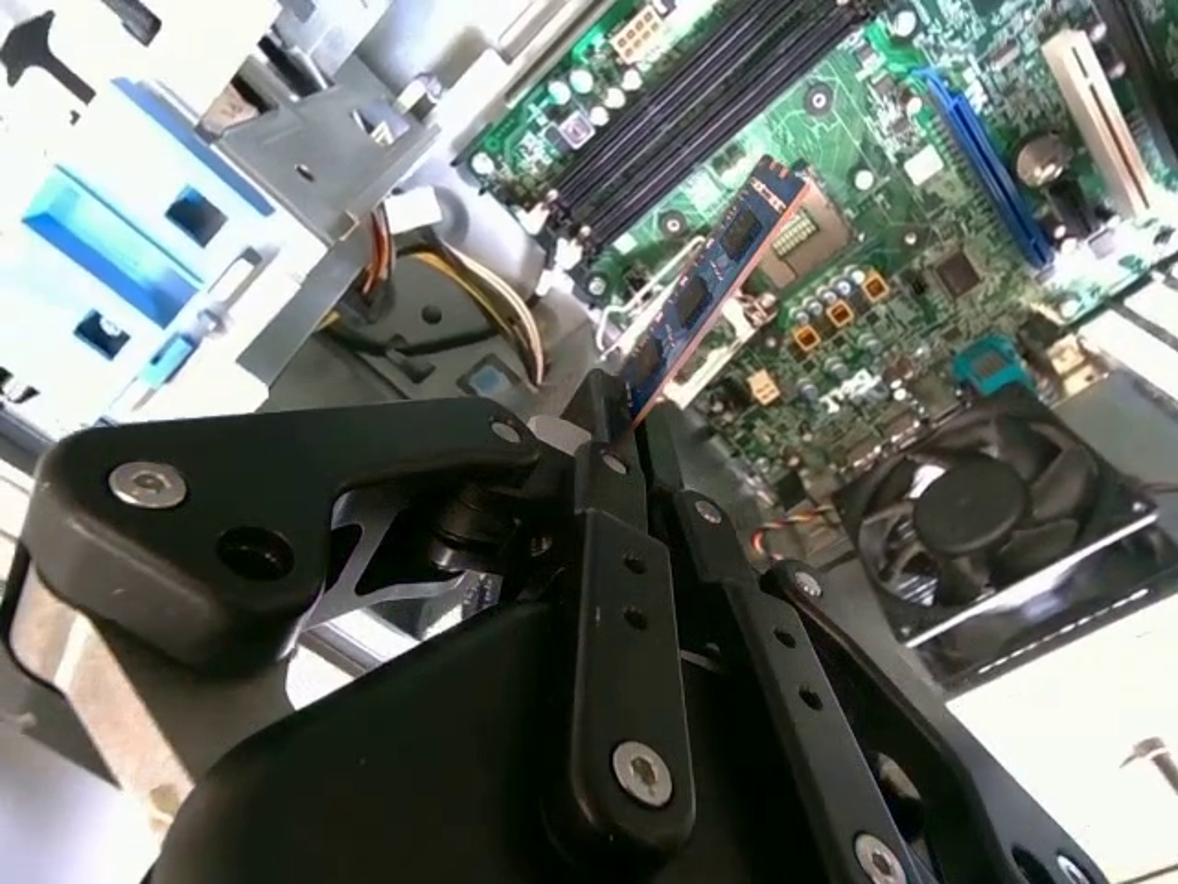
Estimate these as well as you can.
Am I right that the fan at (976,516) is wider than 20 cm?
Nope

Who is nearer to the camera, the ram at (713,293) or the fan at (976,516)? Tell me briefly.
The ram is the nearer one.

